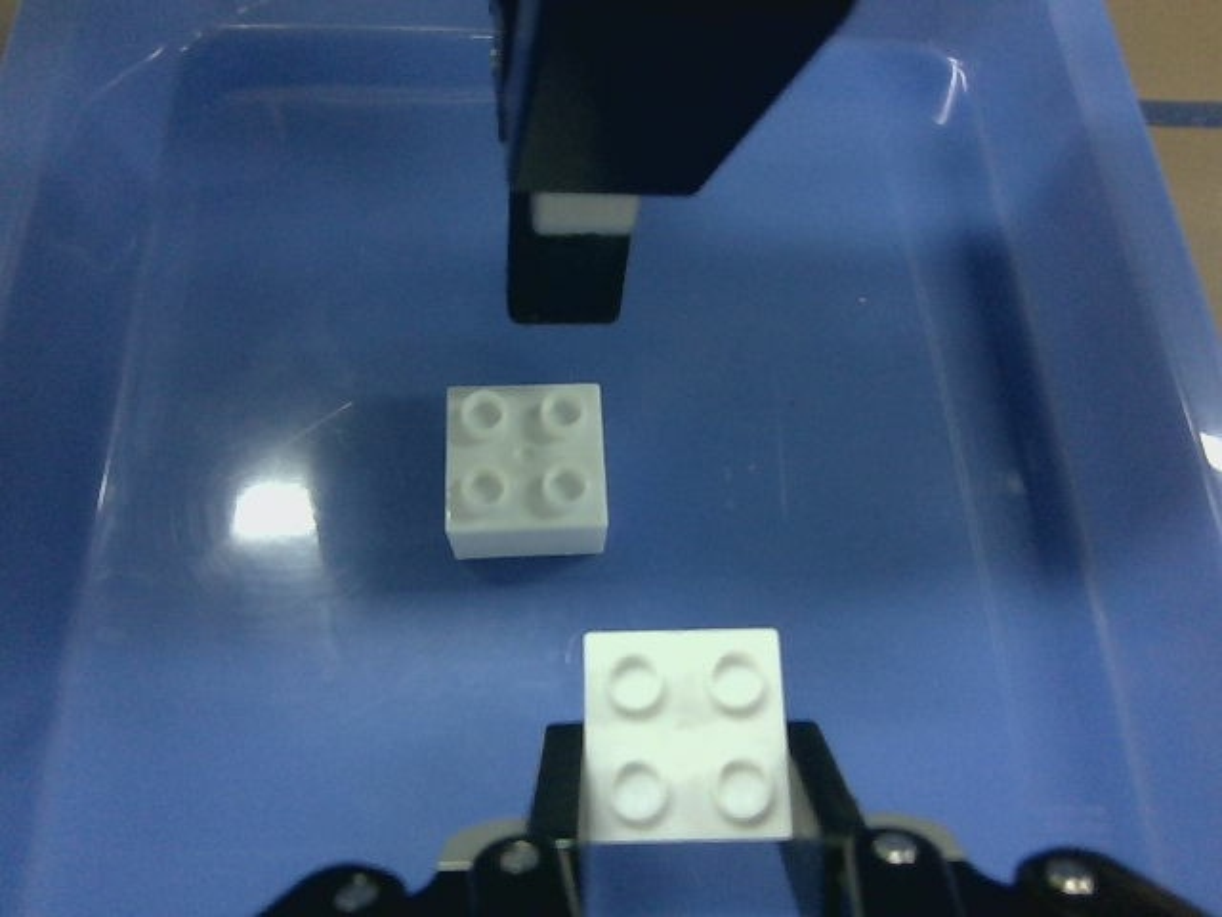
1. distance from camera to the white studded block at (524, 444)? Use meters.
0.18
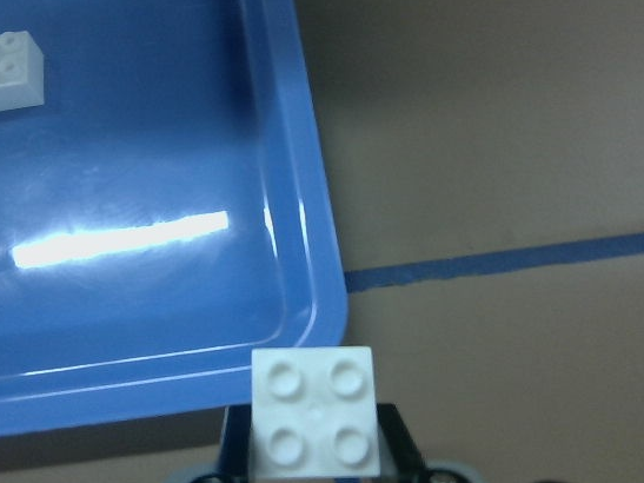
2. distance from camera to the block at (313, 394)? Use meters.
0.14
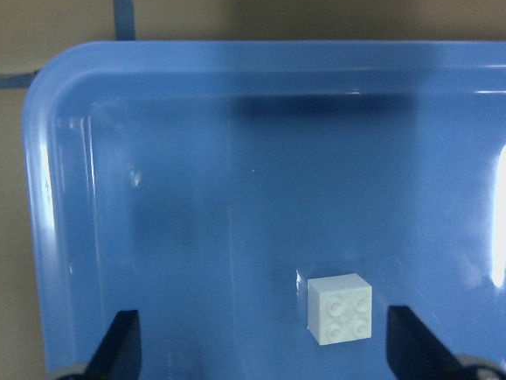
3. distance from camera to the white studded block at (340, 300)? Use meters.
0.23
